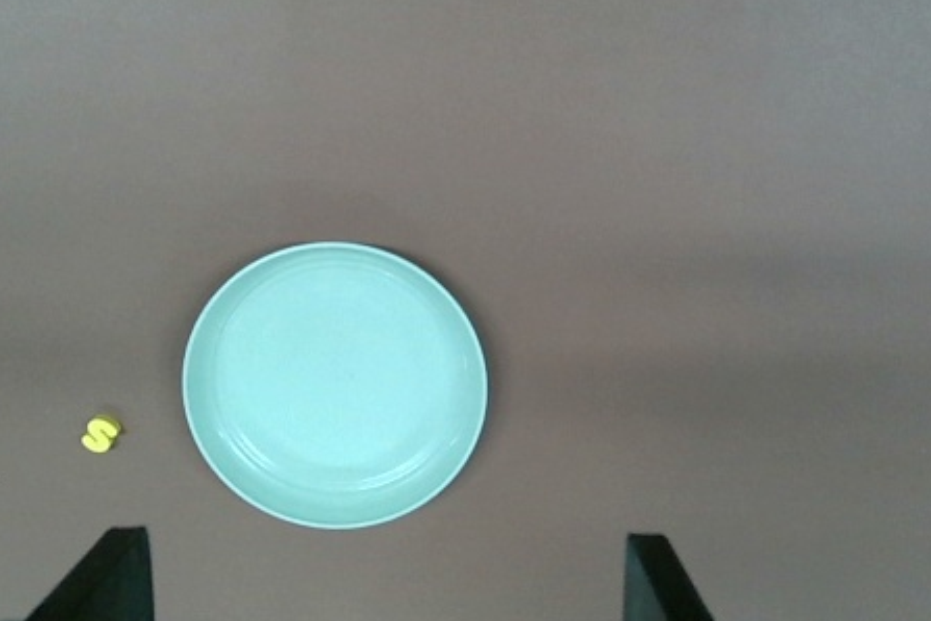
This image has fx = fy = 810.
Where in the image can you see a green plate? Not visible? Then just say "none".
x=338, y=384
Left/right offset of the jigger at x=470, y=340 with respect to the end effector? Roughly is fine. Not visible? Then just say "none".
none
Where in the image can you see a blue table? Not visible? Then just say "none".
none
